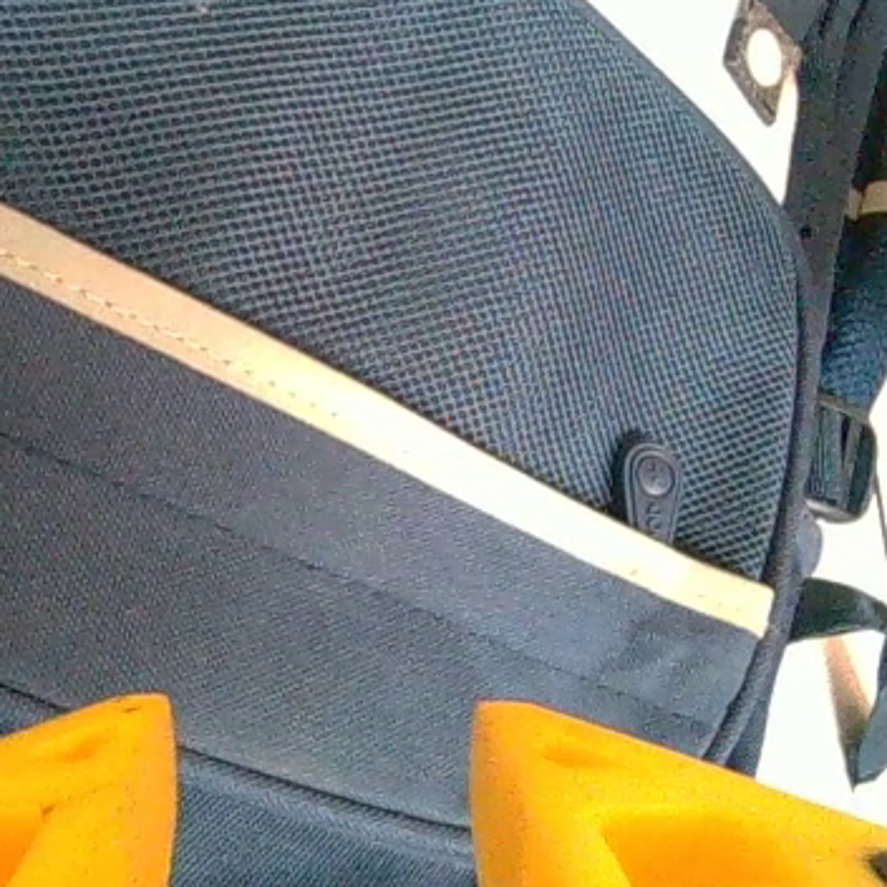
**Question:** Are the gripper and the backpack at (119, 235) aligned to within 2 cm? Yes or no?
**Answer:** no

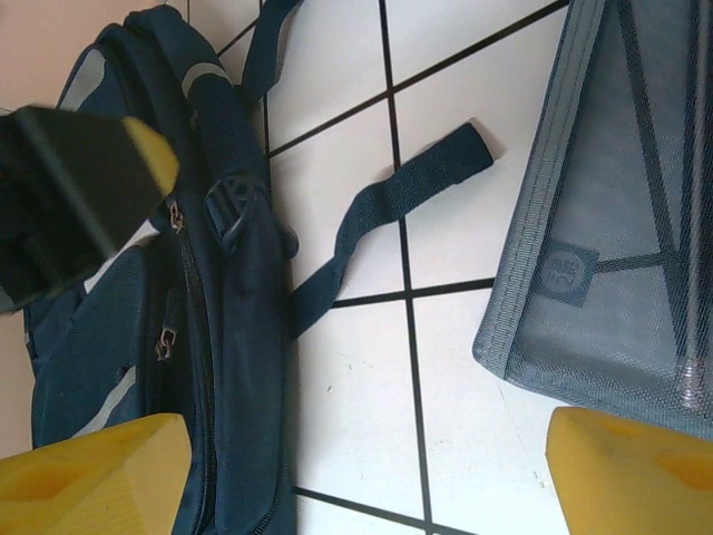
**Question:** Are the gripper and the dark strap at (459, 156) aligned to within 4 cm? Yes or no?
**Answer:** no

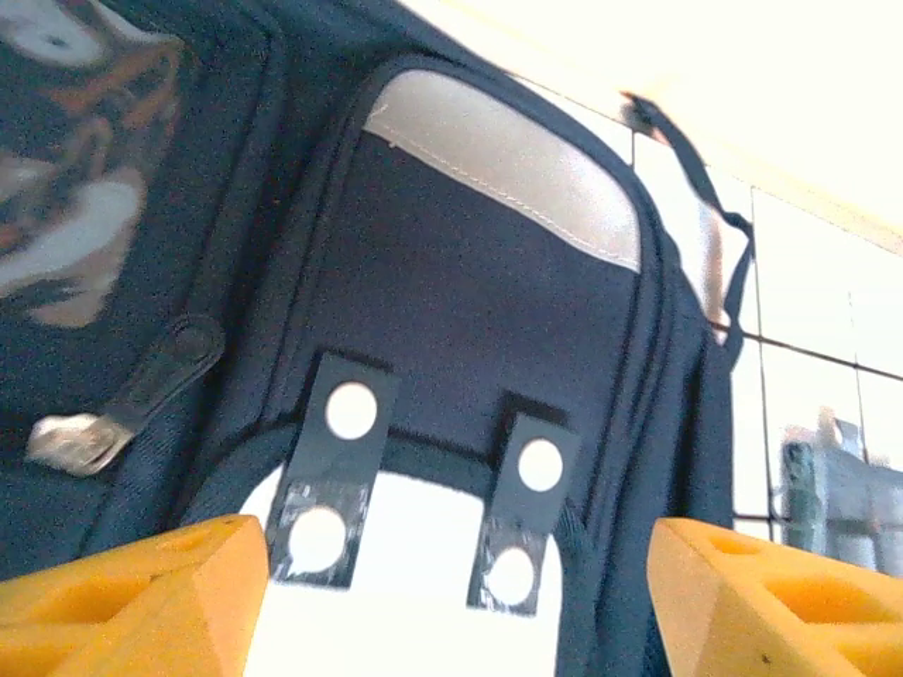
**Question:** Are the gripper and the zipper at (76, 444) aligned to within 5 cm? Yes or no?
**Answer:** no

